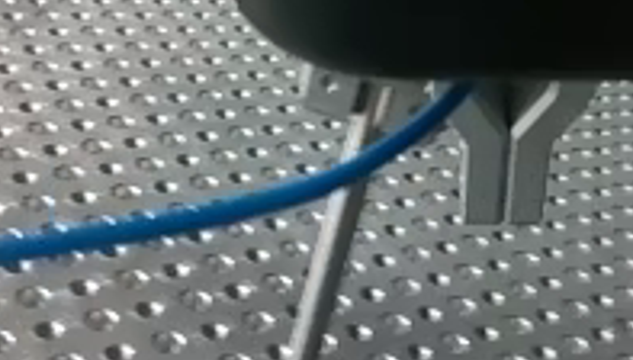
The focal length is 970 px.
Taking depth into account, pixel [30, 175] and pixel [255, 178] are 8 centimetres apart.
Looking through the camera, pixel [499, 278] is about 34 centimetres away.
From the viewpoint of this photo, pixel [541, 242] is 37 centimetres away.
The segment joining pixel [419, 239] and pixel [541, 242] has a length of 5 centimetres.
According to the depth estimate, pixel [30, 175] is 34 centimetres from the camera.
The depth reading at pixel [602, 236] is 38 centimetres.
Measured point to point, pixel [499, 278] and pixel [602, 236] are 6 centimetres apart.
